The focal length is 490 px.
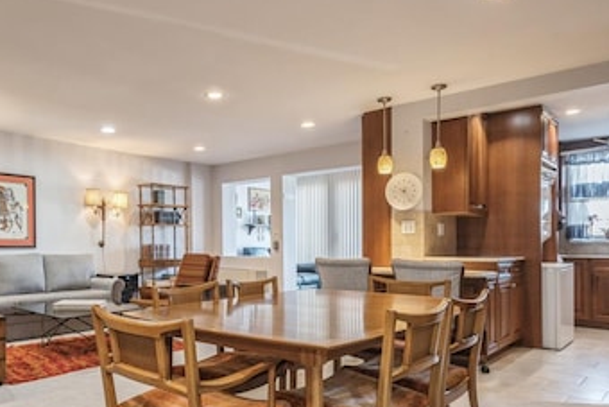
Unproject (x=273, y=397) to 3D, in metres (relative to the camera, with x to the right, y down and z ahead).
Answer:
(-0.11, 0.67, 1.66)

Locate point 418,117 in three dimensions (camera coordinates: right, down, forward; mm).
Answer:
(1028, -808, 5174)

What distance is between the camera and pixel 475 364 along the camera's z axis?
238 centimetres

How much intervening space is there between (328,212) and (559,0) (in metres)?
6.26

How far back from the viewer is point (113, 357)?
5.12 feet

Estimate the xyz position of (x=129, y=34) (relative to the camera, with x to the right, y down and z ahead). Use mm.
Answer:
(-1150, -1096, 3122)

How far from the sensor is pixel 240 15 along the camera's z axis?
9.85 feet

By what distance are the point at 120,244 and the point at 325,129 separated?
3328mm

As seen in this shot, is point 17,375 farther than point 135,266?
No

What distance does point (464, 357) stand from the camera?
114 inches

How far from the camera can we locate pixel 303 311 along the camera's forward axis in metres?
2.30

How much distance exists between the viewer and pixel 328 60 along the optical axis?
12.7 ft

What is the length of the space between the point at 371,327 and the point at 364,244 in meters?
3.48

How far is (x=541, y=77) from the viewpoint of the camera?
15.3 feet

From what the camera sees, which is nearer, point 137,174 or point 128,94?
point 128,94

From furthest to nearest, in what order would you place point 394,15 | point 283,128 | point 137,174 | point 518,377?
point 137,174, point 283,128, point 518,377, point 394,15

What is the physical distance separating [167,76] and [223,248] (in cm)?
489

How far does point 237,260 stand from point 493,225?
4.18 metres

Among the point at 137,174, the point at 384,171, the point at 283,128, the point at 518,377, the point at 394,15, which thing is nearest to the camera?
the point at 394,15

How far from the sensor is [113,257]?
676 centimetres

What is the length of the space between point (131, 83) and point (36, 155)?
2.65 m

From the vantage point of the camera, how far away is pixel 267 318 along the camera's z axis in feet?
6.71
